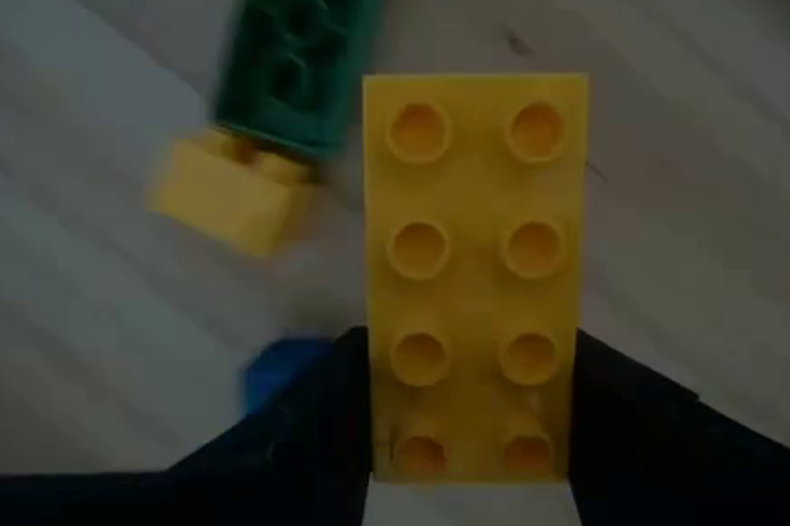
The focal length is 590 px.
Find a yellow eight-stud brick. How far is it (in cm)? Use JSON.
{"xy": [470, 194], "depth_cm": 8.4}
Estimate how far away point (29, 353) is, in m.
0.182
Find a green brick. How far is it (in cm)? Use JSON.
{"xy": [300, 47], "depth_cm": 14.4}
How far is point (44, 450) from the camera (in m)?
0.187
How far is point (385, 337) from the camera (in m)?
0.090
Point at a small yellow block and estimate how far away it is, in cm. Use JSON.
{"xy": [228, 194], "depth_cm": 14.0}
